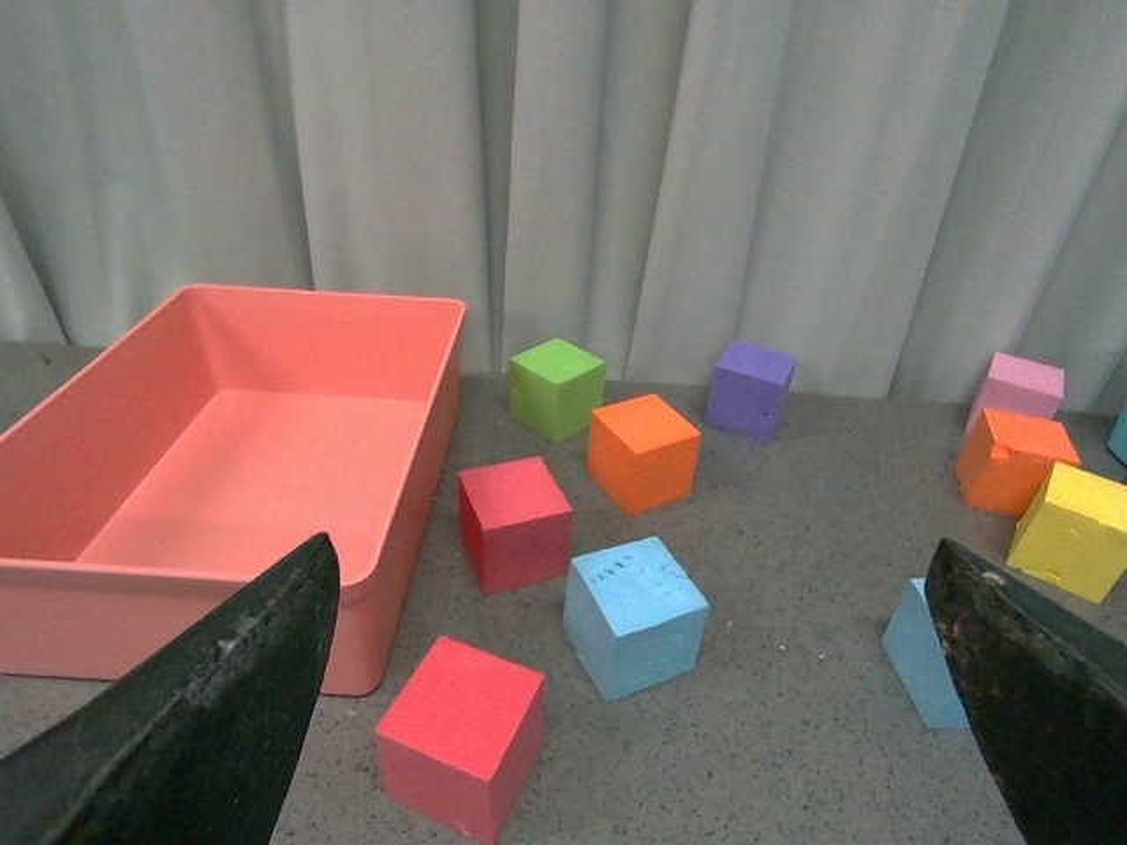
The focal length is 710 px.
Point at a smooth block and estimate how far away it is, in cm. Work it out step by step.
Location: (636, 615)
Edge pixels: (609, 548), (661, 681)
Size in the image = sqrt((661 - 609)^2 + (681 - 548)^2) = 143 px
Real size ≈ 8.2 cm
Depth = focal length * real size / size in the image = 710 * 8.2 / 143 = 40.7 cm
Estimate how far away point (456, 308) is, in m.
0.60
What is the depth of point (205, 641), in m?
0.07
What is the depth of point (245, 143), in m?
0.60
